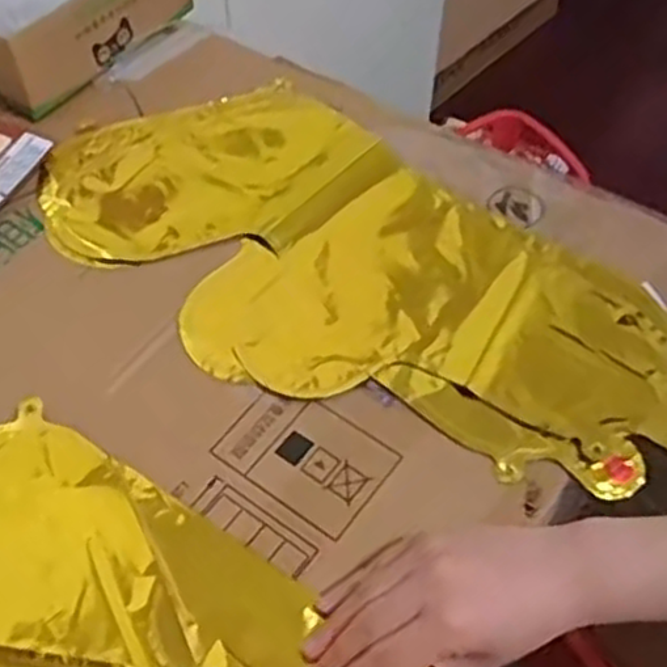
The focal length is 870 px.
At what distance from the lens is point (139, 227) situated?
0.60 metres

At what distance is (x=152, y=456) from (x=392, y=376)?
149 mm

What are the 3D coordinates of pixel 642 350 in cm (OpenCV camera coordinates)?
(18.3, 1.1, 54.0)

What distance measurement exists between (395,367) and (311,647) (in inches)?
6.94

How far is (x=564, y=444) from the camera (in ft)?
1.64

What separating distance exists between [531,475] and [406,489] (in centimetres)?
6.9

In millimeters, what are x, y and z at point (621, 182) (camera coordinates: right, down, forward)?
(710, -370, 2274)

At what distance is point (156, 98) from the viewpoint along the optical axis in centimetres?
69.2

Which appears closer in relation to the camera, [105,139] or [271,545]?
[271,545]

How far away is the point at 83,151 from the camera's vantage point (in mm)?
642

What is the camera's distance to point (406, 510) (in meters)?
0.48

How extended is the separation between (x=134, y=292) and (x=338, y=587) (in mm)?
238

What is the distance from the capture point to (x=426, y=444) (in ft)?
1.64

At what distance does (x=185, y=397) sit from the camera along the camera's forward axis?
1.688 ft

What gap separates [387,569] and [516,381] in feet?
0.50

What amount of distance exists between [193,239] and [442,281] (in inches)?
6.70

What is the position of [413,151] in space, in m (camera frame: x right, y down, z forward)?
(0.057, -0.131, 0.648)

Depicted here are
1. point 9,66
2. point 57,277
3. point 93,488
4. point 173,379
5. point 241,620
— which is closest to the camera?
point 241,620

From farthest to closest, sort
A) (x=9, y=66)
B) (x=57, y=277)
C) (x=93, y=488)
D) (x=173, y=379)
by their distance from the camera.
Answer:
(x=9, y=66) > (x=57, y=277) > (x=173, y=379) > (x=93, y=488)

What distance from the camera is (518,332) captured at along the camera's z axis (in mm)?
544

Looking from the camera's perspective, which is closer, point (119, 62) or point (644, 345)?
point (644, 345)

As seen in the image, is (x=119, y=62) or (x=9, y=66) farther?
(x=119, y=62)

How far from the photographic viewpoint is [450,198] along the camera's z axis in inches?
23.97
